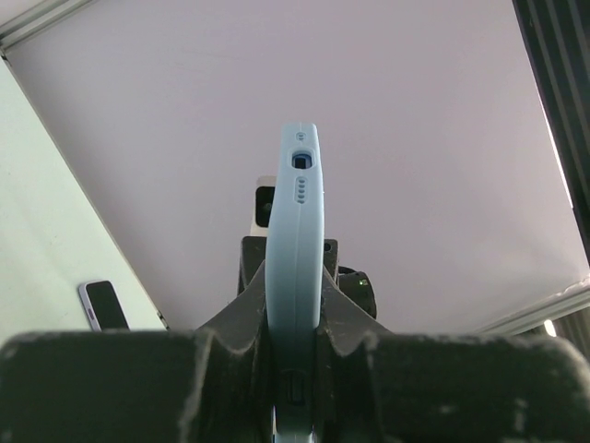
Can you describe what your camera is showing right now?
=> I see a light blue case held upright between dark gripper fingers, with a dark-screened phone lying on a white surface to the left and a plain pale panel behind.
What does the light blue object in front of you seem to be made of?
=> Soft silicone or rubbery plastic
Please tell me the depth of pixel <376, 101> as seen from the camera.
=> approx. 0.745m
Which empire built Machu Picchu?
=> Machu Picchu was built by the Inca Empire.
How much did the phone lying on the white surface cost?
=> I can't tell what the phone cost just from looking at it.
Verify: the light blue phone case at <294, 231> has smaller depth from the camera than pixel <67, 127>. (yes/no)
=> yes
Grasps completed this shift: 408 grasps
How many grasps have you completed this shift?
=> I have completed 408 grasps this shift.
